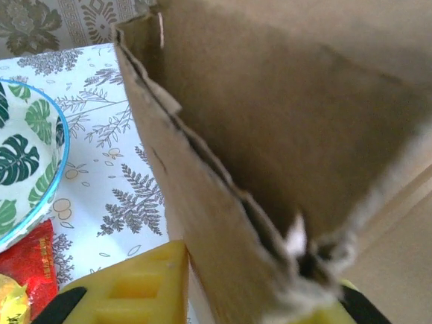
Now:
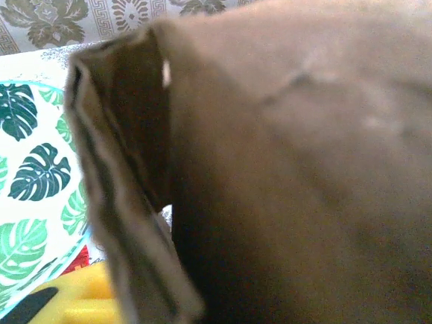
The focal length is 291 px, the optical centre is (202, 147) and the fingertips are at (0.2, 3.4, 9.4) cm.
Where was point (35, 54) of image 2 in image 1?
[13, 60]
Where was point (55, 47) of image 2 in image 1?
[31, 54]
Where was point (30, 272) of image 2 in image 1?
out of view
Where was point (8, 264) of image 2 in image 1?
out of view
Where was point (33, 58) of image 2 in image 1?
[11, 64]
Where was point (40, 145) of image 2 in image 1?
[12, 136]
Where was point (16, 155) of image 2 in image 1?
out of view
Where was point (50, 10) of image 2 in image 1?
[26, 21]
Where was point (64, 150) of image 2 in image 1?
[33, 140]
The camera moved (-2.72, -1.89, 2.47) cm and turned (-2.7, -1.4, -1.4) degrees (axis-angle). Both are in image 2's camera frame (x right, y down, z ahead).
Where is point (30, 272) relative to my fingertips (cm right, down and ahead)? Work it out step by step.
Same point in image 1: out of view, so can't triangulate
Depth ≈ 14.5 cm
Right of the camera = (x − centre x) × depth ÷ focal length = (30 − 202) × 14.5 ÷ 291 = -8.6 cm
Down from the camera = (y − centre y) × depth ÷ focal length = (272 − 147) × 14.5 ÷ 291 = 6.2 cm
Offset = (right, down, depth) − fingertips = (-8.6, 6.2, 14.5) − (0.2, 3.4, 9.4) = (-8.8, 2.8, 5.1) cm
Between the fingers? no
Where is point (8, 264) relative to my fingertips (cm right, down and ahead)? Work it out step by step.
Same point in image 1: out of view, so can't triangulate
Depth ≈ 15.0 cm
Right of the camera ≈ -10.2 cm
Down from the camera ≈ 6.1 cm
Offset = (right, down, depth) − fingertips = (-10.2, 6.1, 15.0) − (0.2, 3.4, 9.4) = (-10.4, 2.7, 5.6) cm
Between the fingers? no
